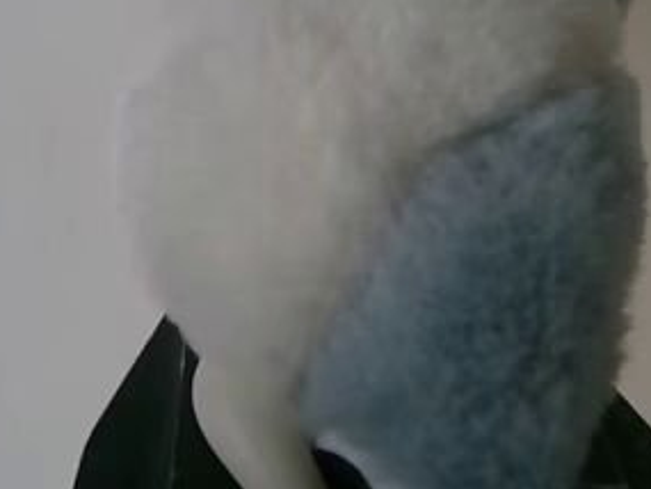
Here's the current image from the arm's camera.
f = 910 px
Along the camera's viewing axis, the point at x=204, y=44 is 63mm out.
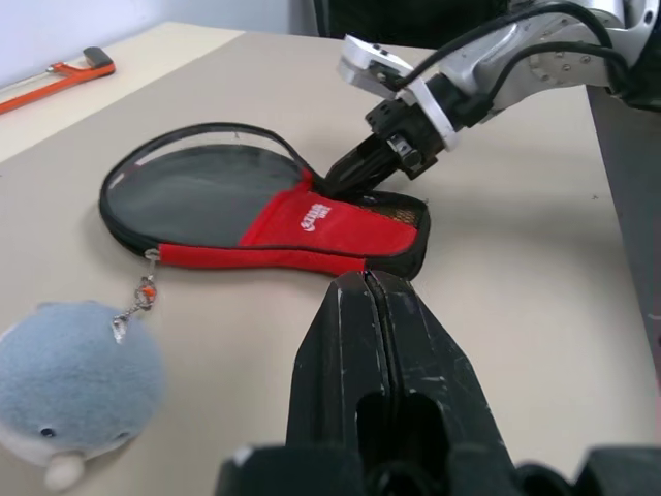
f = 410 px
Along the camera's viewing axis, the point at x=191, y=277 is 311mm out.
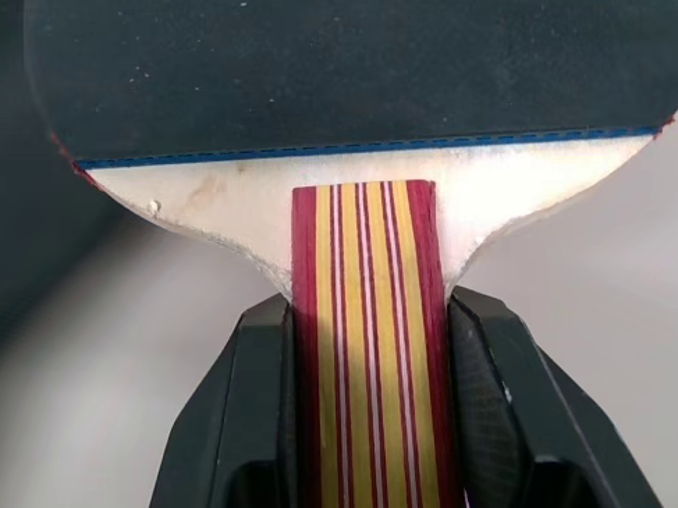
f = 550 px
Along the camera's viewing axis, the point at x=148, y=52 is 105mm out.
